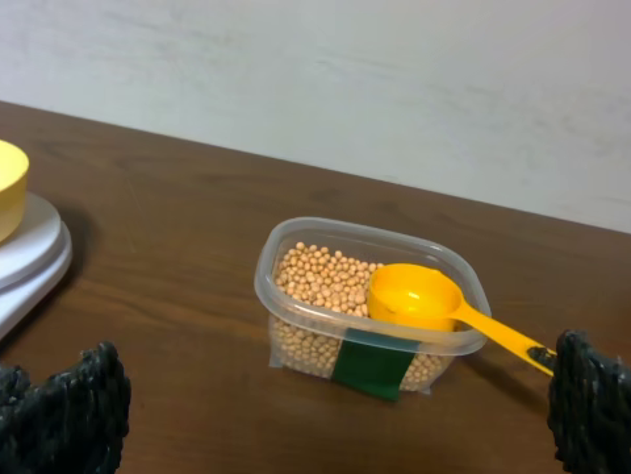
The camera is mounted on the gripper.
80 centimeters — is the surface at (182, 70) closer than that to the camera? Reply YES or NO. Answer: YES
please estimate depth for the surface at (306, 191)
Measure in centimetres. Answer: 54
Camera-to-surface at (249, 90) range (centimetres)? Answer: 57
